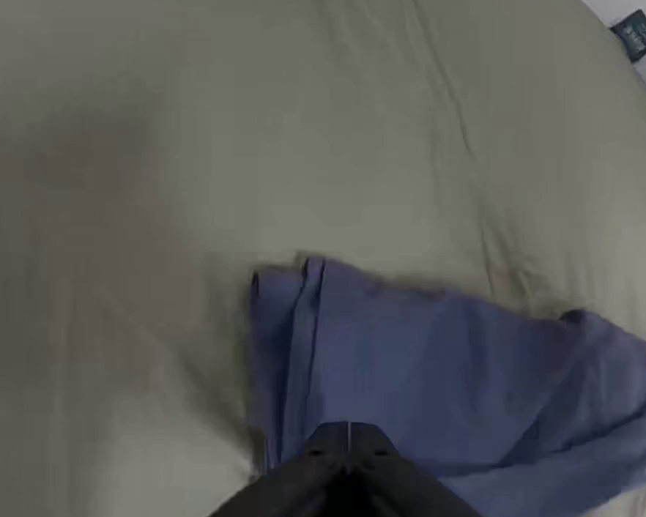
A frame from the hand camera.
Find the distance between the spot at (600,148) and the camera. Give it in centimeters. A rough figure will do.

40

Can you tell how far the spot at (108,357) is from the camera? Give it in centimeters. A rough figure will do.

11

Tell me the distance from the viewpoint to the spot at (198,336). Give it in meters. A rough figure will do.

0.13

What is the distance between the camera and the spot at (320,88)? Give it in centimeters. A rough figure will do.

18

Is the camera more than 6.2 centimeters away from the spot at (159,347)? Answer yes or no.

yes

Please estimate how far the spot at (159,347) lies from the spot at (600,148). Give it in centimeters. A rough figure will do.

49

